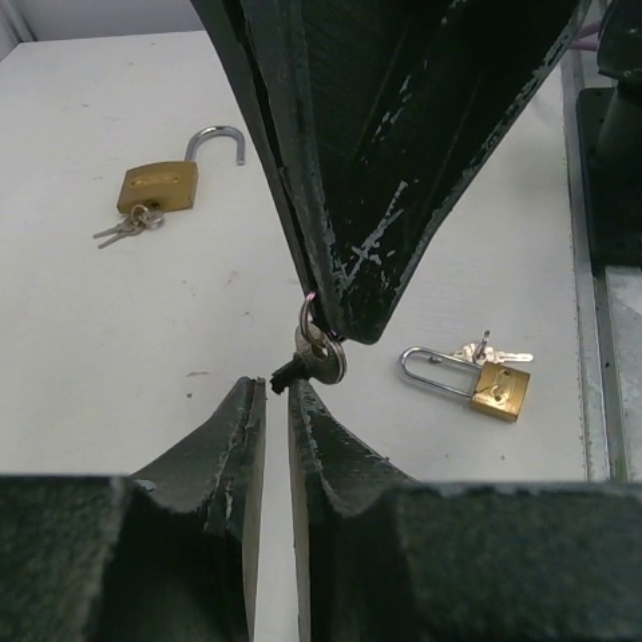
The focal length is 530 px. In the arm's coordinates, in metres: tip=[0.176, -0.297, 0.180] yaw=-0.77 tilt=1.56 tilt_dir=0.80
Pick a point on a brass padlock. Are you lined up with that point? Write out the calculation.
Brass padlock: at (498, 393)
Going straight down, the gripper lands at: (275, 389)
Gap right in the image ≈ 0.099 m
Gap up in the image ≈ 0.078 m
Image right, in the arm's axes = (cos(yaw), sin(yaw)) = (cos(-0.77), sin(-0.77)) = (0.718, -0.696)
Image up, in the arm's axes = (-sin(yaw), cos(yaw)) = (0.696, 0.718)
Move = gap right * image right + gap up * image up = 0.099 * (0.718, -0.696) + 0.078 * (0.696, 0.718) = (0.125, -0.013) m
Target = tip + move = (0.176, -0.297) + (0.125, -0.013) = (0.301, -0.310) m
Distance to move = sqrt(0.125^2 + (-0.013)^2) = 0.126 m
Lined up (within 0.02 m)? 0.126 >= 0.02, so no
